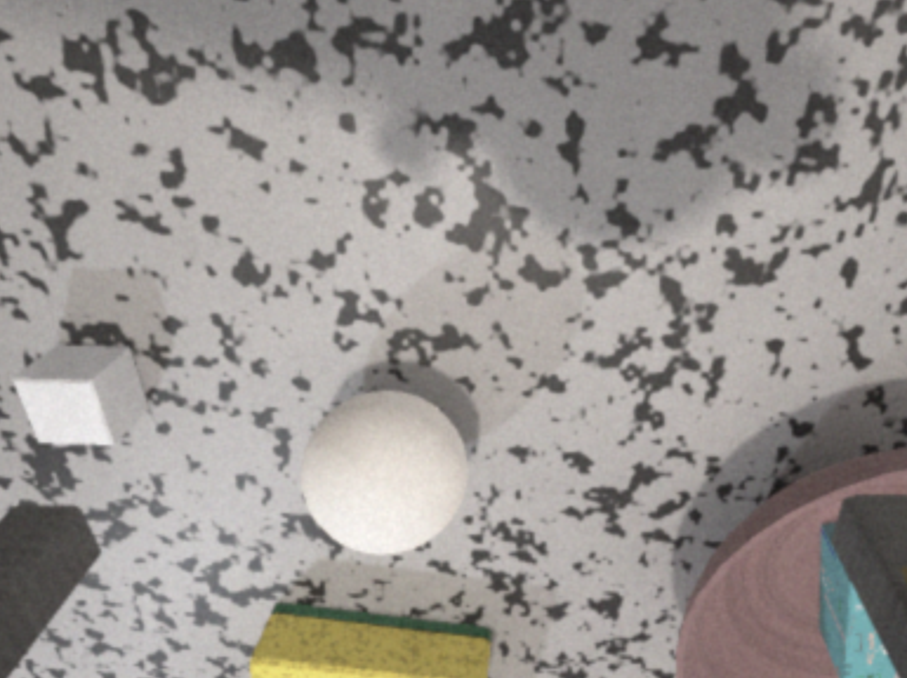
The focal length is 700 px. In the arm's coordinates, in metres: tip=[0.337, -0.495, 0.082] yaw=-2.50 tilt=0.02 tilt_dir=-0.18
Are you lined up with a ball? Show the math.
Ball: pixel (385, 472)
Spot straight below the gripper: (521, 185)
Offset right in the picture ~ -0.043 m
Offset up in the picture ~ -0.075 m
Picture right, in the arm's axes = (cos(yaw), sin(yaw)) = (cos(-2.50), sin(-2.50)) = (-0.801, -0.598)
Picture up, in the arm's axes = (-sin(yaw), cos(yaw)) = (0.598, -0.801)
Move = offset right * picture right + offset up * picture up = -0.043 * (-0.801, -0.598) + (-0.075) * (0.598, -0.801) = (-0.010, 0.086) m
Goal = tip + move = (0.337, -0.495) + (-0.010, 0.086) = (0.327, -0.409) m
Distance to move = sqrt((-0.010)**2 + 0.086**2) = 0.087 m
Lined up (within 0.02 m)? 0.087 >= 0.02, so no
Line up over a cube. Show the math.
Cube: pixel (81, 394)
Spot straight below the gripper: (521, 185)
Offset right in the picture ~ -0.147 m
Offset up in the picture ~ -0.061 m
Picture right, in the arm's axes = (cos(yaw), sin(yaw)) = (cos(-2.50), sin(-2.50)) = (-0.801, -0.598)
Picture up, in the arm's axes = (-sin(yaw), cos(yaw)) = (0.598, -0.801)
Move = offset right * picture right + offset up * picture up = -0.147 * (-0.801, -0.598) + (-0.061) * (0.598, -0.801) = (0.081, 0.137) m
Goal = tip + move = (0.337, -0.495) + (0.081, 0.137) = (0.418, -0.358) m
Distance to move = sqrt(0.081**2 + 0.137**2) = 0.159 m
Lined up to begin with (within 0.02 m)? 0.159 >= 0.02, so no
